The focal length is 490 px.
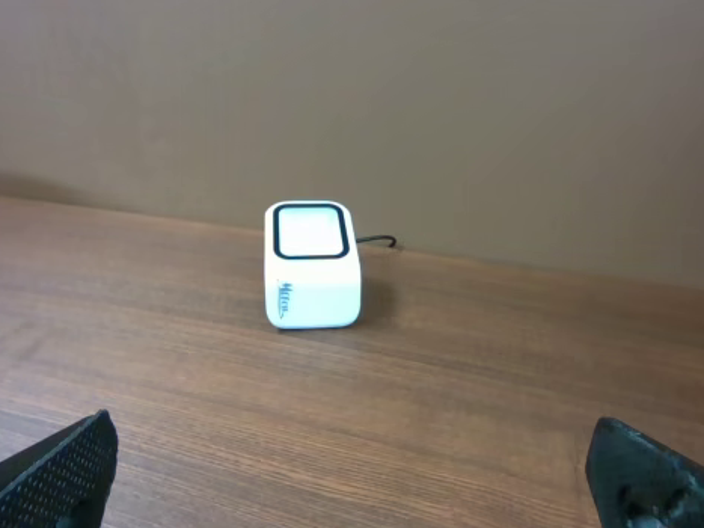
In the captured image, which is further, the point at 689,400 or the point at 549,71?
the point at 549,71

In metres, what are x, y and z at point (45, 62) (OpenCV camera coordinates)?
(-0.417, -0.275, 0.660)

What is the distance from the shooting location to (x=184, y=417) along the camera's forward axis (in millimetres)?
354

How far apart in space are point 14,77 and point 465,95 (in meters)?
0.625

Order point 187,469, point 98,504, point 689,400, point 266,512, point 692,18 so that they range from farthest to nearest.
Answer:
1. point 692,18
2. point 689,400
3. point 187,469
4. point 266,512
5. point 98,504

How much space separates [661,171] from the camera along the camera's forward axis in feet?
1.702

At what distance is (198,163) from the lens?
2.183 feet

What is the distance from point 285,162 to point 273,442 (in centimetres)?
39.0

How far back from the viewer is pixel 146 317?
0.472 meters

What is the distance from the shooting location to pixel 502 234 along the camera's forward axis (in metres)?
0.595

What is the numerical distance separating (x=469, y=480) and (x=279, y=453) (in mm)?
125

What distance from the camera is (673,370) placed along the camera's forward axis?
16.67 inches

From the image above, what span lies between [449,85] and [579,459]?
15.45 inches

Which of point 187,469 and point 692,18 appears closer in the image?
point 187,469

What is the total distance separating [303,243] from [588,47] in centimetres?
34.7

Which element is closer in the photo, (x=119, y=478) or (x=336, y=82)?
(x=119, y=478)

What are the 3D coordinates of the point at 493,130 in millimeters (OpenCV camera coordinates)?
(159, -150, 546)

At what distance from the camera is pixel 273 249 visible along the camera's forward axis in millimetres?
463

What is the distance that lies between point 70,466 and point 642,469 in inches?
3.66

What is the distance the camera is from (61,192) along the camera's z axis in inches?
29.56

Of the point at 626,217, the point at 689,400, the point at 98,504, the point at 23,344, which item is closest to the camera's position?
the point at 98,504

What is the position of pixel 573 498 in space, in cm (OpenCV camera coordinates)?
(13.8, 14.6, 30.2)

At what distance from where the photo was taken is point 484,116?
54.2cm
